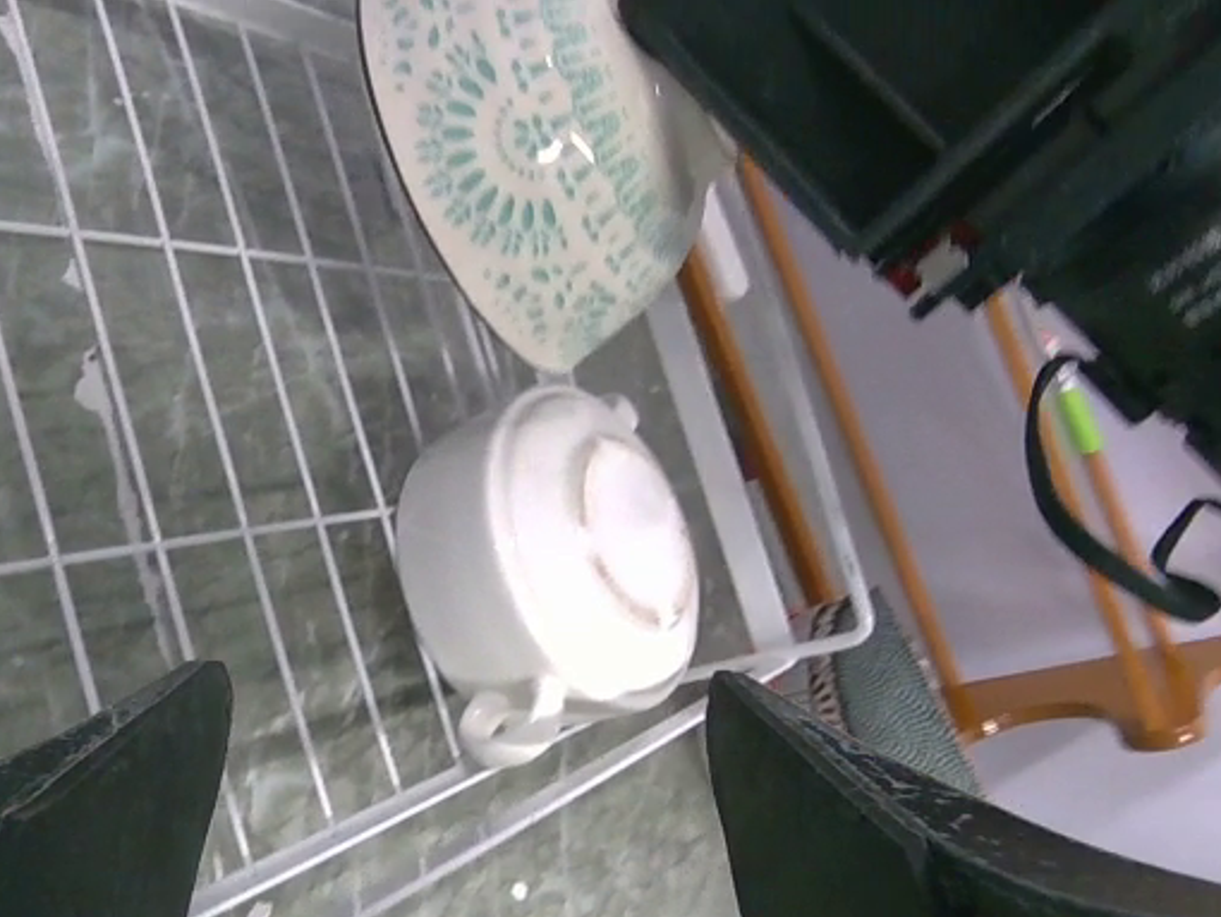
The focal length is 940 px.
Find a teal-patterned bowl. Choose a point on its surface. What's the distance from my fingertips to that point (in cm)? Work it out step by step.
Where the fingertips would meet: pixel (482, 689), depth ≈ 14.9 cm
Teal-patterned bowl: pixel (559, 164), depth ≈ 20.7 cm
Forward = object depth − fingertip depth = 20.7 − 14.9 = 5.8 cm
Right of the fingertips ≈ 1.8 cm
Down from the fingertips ≈ -10.9 cm
Distance = √(forward² + right² + down²) = √(5.8² + 1.8² + (-10.9)²) = 12.5 cm
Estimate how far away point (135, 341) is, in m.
0.296
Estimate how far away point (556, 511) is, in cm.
26.6
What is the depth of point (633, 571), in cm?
28.5
